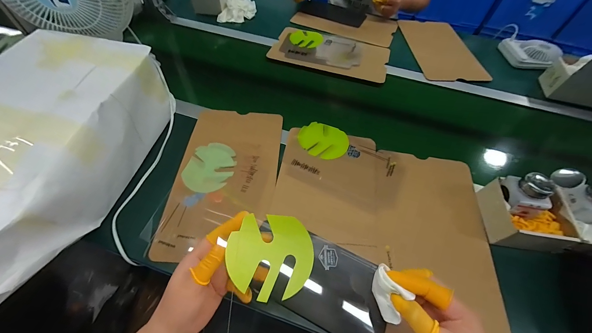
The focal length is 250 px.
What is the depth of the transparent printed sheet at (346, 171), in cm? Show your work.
Edges: (279, 171), (393, 171)
True size: about 23.3 cm
Size in pixels = 393 - 279 = 114 px
Distance = focal length * true size / size in pixels = 250 * 23.3 / 114 = 51.1 cm
